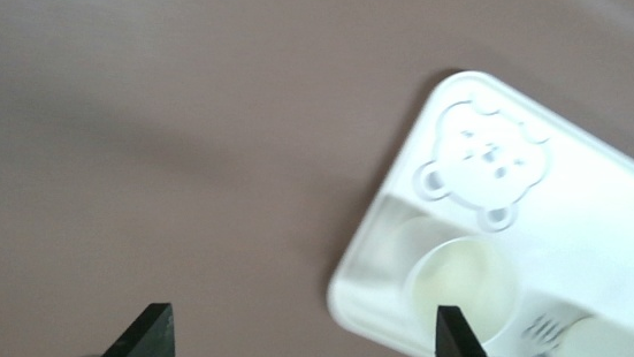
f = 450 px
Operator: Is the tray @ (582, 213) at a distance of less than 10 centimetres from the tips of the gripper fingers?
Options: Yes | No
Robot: No
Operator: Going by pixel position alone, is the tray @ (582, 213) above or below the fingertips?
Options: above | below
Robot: above
